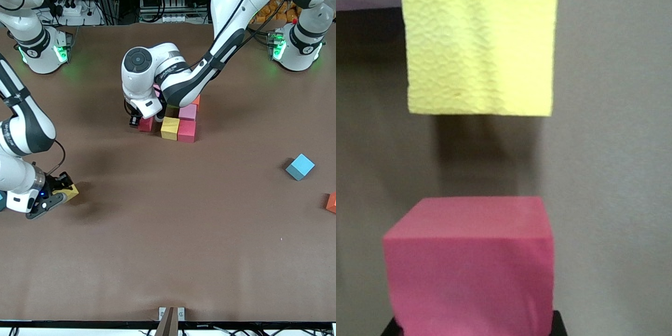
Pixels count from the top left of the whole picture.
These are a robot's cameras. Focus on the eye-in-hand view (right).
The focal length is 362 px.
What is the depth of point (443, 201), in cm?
18.5
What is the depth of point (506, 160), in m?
0.213
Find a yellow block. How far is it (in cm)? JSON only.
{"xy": [481, 45], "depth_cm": 14.0}
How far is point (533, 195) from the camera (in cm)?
21.7
